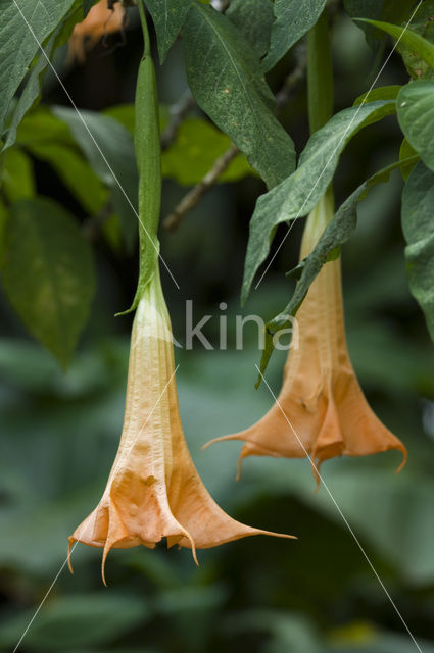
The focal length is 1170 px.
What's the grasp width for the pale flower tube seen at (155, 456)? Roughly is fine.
Something like 0.12 m.

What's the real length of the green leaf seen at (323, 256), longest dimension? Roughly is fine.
That's around 0.16 m.

